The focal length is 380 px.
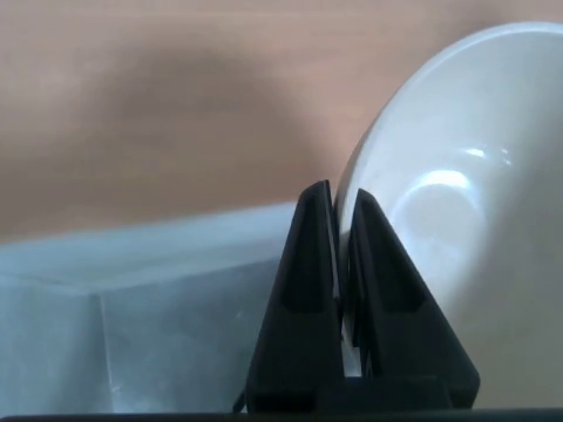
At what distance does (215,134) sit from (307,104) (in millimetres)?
76

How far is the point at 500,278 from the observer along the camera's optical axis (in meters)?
0.173

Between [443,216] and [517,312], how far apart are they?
56mm

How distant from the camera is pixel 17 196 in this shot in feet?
0.843

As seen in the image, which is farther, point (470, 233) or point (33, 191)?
point (33, 191)

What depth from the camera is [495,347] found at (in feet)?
0.538

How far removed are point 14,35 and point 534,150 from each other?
32.3 cm

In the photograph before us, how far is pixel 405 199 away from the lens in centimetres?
16.3

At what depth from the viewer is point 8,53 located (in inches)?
10.52

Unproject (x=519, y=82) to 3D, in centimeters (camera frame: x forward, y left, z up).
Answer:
(14.0, -9.1, 4.9)

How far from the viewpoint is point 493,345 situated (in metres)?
0.165

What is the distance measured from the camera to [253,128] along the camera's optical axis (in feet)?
0.967

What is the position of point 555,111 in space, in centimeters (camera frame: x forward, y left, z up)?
(14.7, -11.2, 4.0)

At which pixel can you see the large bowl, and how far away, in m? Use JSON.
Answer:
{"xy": [521, 223], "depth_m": 0.170}

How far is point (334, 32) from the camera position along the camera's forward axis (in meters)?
0.311

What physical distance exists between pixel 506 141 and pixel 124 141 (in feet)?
0.780

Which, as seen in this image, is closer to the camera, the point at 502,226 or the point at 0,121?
the point at 502,226
